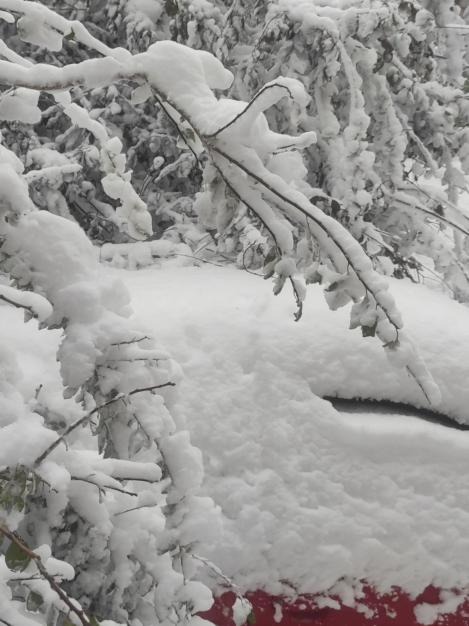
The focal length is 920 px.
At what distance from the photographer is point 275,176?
138 cm

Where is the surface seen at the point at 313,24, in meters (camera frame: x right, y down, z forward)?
(0.33, -1.20, 3.80)

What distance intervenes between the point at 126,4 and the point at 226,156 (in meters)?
3.51

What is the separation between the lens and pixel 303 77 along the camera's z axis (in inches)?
161

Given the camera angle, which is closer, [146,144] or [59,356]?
[59,356]

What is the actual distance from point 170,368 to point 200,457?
0.30 m

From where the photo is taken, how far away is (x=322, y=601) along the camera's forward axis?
2501 mm

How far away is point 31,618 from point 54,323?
0.47 m

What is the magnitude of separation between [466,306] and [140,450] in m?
2.08

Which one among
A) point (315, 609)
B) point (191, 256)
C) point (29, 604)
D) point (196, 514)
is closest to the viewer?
point (29, 604)

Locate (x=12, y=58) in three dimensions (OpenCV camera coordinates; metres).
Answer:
(-0.35, -0.40, 1.40)

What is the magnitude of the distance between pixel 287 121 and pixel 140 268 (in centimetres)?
97

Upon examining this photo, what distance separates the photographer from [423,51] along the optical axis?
4.53 metres

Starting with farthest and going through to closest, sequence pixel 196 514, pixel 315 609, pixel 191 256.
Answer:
pixel 191 256 > pixel 315 609 > pixel 196 514

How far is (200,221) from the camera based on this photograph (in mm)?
1404

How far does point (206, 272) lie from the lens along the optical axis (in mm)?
3474

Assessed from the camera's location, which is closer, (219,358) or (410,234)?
(219,358)

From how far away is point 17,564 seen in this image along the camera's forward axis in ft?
3.79

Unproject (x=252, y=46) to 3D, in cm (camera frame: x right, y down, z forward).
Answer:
(8, -125, 424)

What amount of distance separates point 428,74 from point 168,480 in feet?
12.6

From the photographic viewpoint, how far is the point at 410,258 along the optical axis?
480cm

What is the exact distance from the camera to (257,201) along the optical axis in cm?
139

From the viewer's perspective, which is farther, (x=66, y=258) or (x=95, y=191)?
(x=95, y=191)
